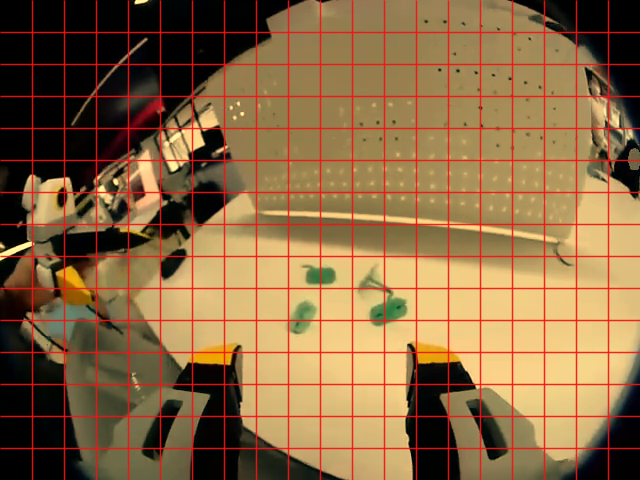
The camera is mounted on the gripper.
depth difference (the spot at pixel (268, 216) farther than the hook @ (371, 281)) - 9.6 inches
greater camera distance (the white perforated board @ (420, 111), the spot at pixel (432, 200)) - the spot at pixel (432, 200)
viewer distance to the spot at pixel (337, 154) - 13.0 inches
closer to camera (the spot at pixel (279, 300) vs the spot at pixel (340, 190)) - the spot at pixel (279, 300)
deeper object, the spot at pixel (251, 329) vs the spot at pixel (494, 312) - the spot at pixel (251, 329)
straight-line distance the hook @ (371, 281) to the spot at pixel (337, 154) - 8.4 inches
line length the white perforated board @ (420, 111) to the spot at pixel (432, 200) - 5.7 inches
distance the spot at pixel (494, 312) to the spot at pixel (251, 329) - 12.5 inches
